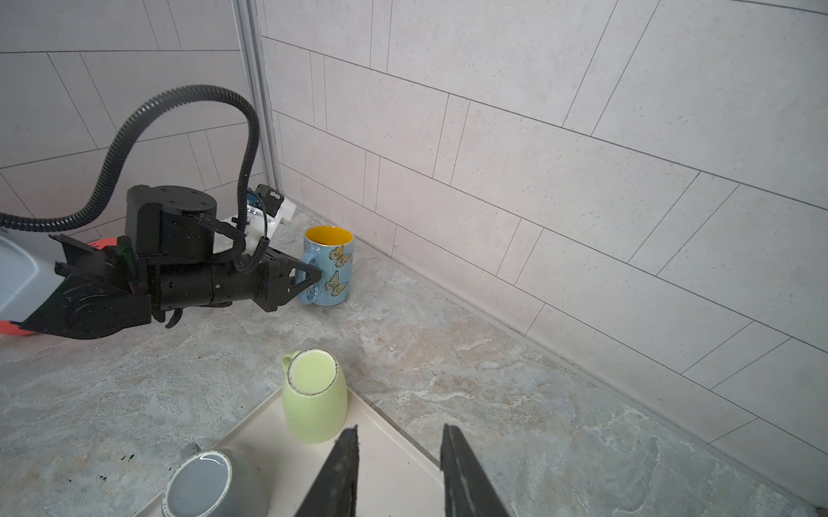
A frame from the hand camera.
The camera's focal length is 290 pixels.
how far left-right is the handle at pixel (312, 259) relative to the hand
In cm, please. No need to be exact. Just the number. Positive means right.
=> -14
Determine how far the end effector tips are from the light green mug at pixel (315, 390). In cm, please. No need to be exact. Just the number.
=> 26
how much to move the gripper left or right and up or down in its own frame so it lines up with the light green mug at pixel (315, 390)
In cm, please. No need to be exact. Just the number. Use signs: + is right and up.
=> (-9, -16)
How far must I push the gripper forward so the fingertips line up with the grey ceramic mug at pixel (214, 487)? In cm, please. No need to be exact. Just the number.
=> 9
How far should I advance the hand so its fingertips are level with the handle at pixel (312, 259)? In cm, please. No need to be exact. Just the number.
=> 37
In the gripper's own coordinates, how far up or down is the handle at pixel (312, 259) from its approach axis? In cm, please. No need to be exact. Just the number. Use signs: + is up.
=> -10
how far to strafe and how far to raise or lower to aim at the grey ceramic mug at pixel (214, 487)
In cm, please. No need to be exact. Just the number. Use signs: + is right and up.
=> (-16, -18)
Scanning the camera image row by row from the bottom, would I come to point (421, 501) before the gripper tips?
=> yes
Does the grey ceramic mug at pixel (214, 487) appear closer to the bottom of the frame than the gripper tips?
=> yes
